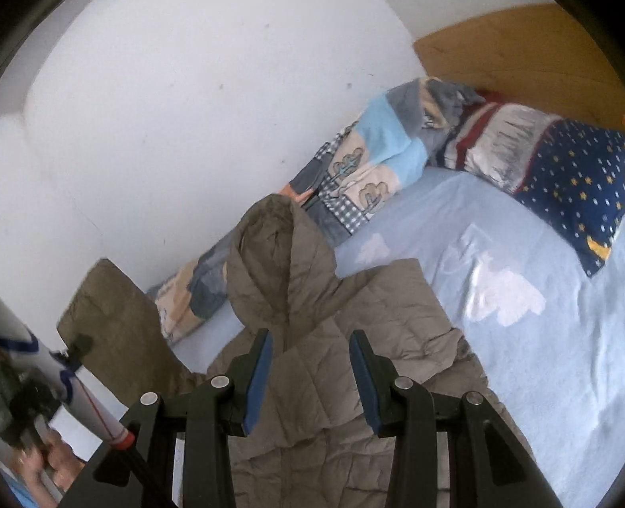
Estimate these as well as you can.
<question>How do the spot at (x=485, y=231) and the jacket @ (x=334, y=395) compare, which is closer to the camera? If it isn't there, say n/a.</question>
<answer>the jacket @ (x=334, y=395)</answer>
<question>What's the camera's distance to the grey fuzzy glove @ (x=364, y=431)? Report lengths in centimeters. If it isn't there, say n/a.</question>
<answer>n/a</answer>
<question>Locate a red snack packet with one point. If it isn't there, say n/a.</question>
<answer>n/a</answer>
